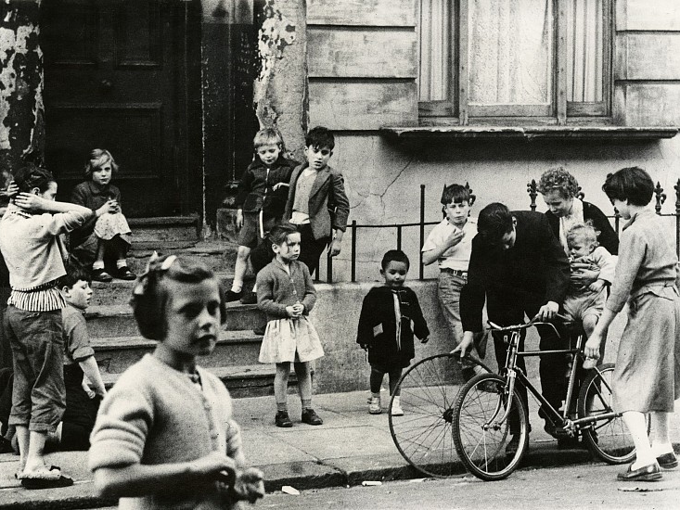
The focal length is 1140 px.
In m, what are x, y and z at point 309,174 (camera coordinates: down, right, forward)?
(-0.65, -0.25, 9.30)

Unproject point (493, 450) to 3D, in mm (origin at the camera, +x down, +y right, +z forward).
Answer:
(1233, 967, 7198)

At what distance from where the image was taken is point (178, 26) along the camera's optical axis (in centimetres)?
1080

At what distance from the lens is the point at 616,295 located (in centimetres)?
698

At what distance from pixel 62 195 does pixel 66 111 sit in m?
0.76

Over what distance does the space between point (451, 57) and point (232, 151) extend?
232 centimetres

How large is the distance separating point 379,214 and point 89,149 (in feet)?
8.95

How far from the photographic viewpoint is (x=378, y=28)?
10.4 metres

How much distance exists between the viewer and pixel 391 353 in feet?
28.7

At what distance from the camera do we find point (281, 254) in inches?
333

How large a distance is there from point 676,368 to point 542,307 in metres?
0.95

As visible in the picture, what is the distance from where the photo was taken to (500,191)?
10.9 m

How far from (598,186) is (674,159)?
2.99ft

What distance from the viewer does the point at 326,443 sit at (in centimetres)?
790

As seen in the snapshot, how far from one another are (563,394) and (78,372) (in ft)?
10.9

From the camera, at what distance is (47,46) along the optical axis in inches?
406

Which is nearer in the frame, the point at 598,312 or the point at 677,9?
the point at 598,312

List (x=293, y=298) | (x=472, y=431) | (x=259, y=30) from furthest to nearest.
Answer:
(x=259, y=30) > (x=293, y=298) > (x=472, y=431)

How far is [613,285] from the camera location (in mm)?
7050

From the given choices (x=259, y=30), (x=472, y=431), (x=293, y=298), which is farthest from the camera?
(x=259, y=30)

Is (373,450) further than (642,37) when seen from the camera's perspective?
No

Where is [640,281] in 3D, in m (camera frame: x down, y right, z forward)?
(0.16, 1.86, 7.06)
